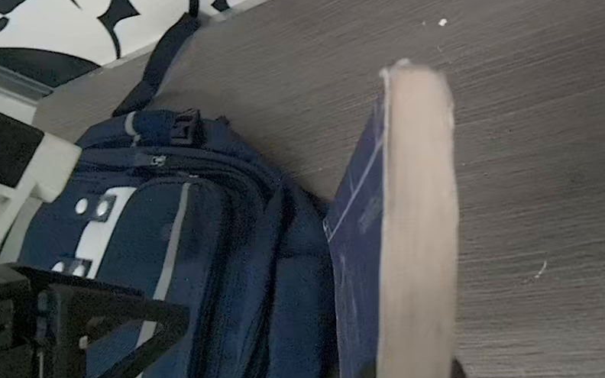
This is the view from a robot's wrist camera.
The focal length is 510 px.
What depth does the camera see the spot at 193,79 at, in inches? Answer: 26.0 inches
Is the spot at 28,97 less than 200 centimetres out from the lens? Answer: yep
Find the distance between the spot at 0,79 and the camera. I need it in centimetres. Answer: 91.4 centimetres
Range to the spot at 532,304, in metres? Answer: 0.320 metres
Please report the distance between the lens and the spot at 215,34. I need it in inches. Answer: 25.9 inches
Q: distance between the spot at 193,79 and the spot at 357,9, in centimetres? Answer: 24.6 centimetres
